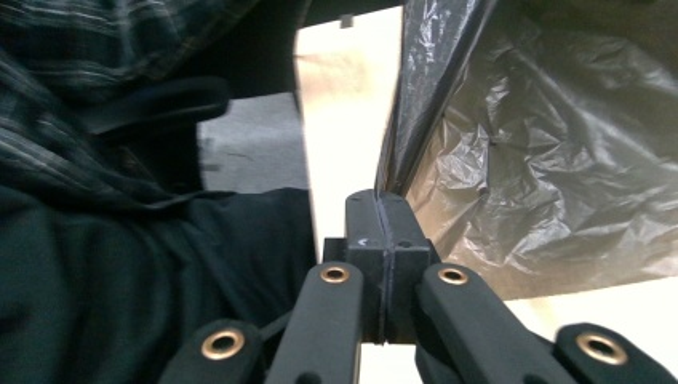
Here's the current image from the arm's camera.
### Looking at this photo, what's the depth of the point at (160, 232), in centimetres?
36.5 centimetres.

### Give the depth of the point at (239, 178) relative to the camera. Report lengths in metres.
The depth is 1.335 metres.

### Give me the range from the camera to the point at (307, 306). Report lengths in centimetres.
The depth is 6.3 centimetres.

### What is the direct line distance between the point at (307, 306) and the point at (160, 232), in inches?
It's about 13.9 inches.

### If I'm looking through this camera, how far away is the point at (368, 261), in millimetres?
80 millimetres.

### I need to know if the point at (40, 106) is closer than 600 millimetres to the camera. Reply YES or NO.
YES

